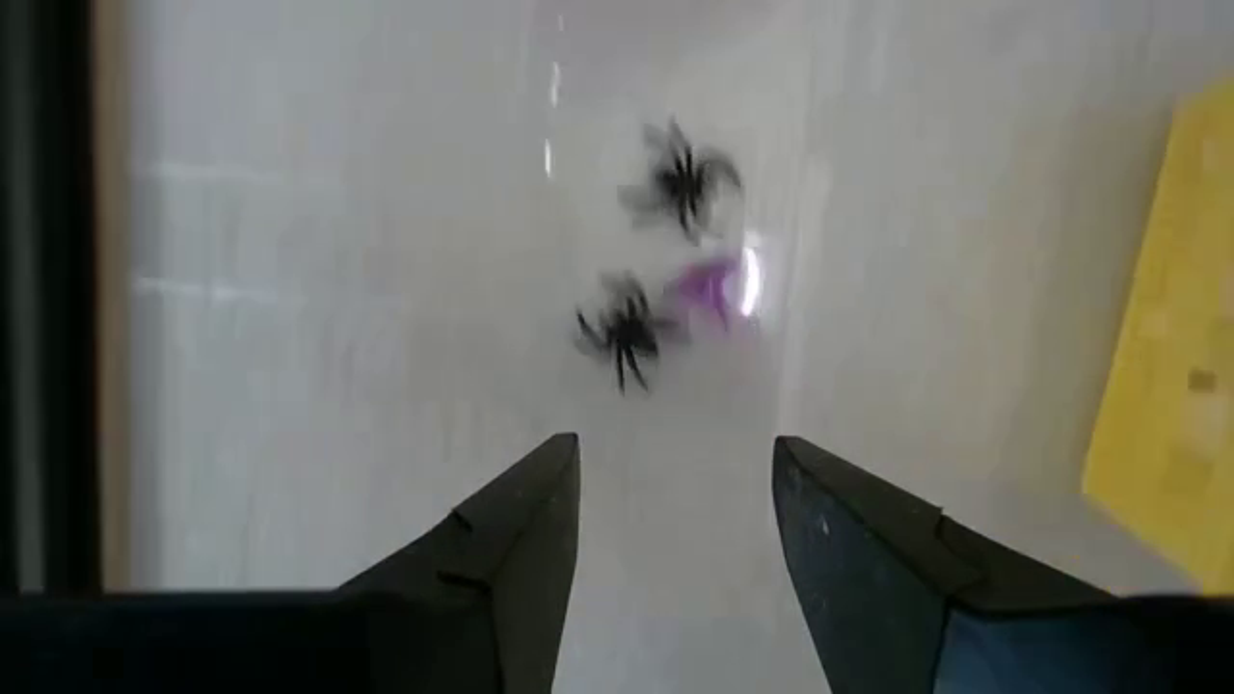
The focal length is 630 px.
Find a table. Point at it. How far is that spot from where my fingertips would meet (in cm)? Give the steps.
Where the fingertips would meet: pixel (680, 462), depth: about 11.0 cm
Table: pixel (348, 386), depth: about 18.0 cm
Ahead = object depth - fingertip depth = 18.0 - 11.0 = 7.0 cm
Right of the fingertips: about -9.0 cm
Down from the fingertips: about -0.9 cm
Total distance = sqrt(ahead^2 + right^2 + down^2) = sqrt(7.0^2 + (-9.0)^2 + (-0.9)^2) = 11.4 cm
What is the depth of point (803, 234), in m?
0.184
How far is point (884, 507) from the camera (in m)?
0.077
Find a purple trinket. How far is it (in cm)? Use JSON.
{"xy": [712, 292], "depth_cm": 18.4}
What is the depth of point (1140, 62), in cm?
18.4
